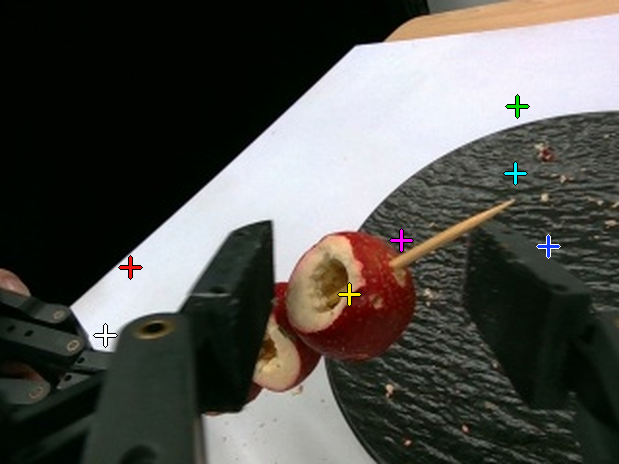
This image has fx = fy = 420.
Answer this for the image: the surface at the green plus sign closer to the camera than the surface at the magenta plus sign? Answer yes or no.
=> No
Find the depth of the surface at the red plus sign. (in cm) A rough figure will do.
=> 48 cm
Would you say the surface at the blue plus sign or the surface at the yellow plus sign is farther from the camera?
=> The surface at the blue plus sign
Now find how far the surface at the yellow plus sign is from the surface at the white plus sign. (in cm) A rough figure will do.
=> 39 cm
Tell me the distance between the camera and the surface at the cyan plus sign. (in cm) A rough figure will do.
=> 23 cm
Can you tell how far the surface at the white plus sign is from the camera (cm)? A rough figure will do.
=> 41 cm
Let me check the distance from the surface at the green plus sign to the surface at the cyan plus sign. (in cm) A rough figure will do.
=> 9 cm
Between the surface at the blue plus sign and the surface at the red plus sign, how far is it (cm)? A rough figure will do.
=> 43 cm
